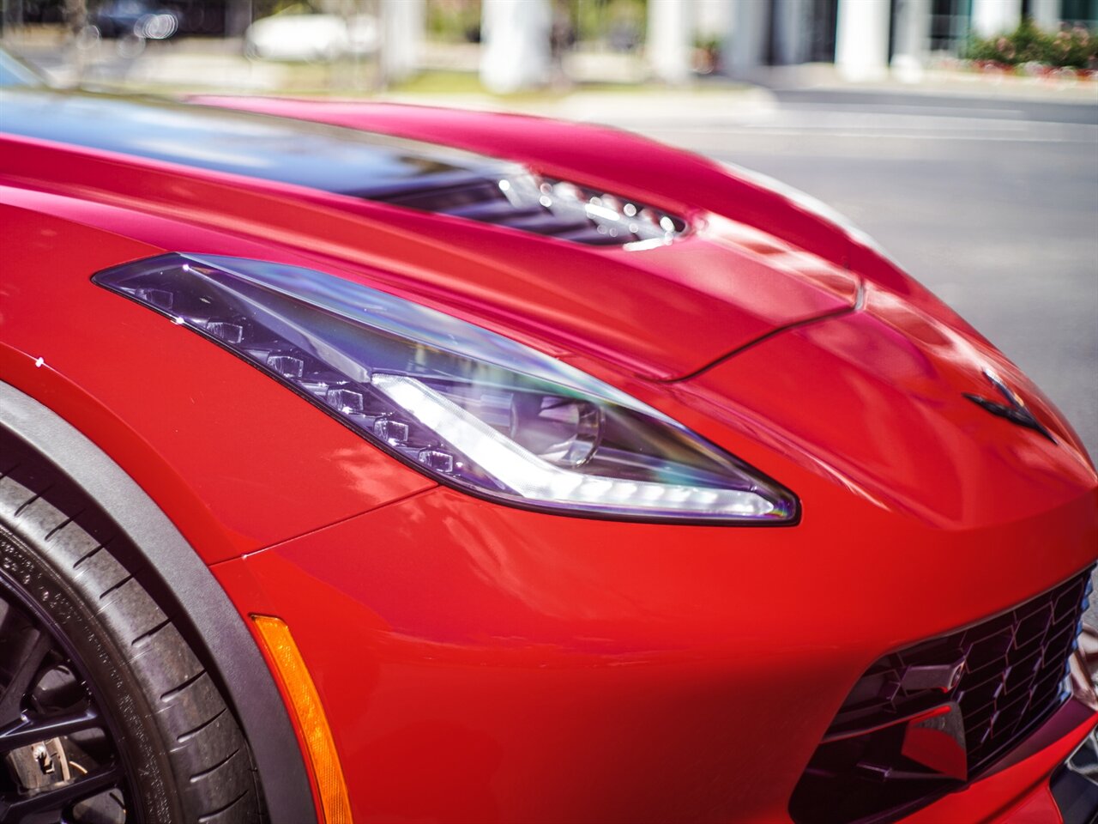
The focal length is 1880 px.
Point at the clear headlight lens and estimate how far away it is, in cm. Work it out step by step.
Pixel: (455, 396)
Endpoints: (110, 270), (791, 518)
Apparent size = √((791 − 110)² + (518 − 270)²) = 725 px
Actual size ≈ 67.1 cm
Distance = focal length × actual size / apparent size = 1880 × 67.1 / 725 = 174.0 cm
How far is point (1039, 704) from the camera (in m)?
1.962
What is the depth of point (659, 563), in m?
1.665
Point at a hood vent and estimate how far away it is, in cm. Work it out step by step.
Pixel: (542, 209)
Endpoints: (355, 192), (684, 228)
Apparent size = √((684 − 355)² + (228 − 192)²) = 331 px
Actual size ≈ 38.9 cm
Distance = focal length × actual size / apparent size = 1880 × 38.9 / 331 = 220.9 cm
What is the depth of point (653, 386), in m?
1.775
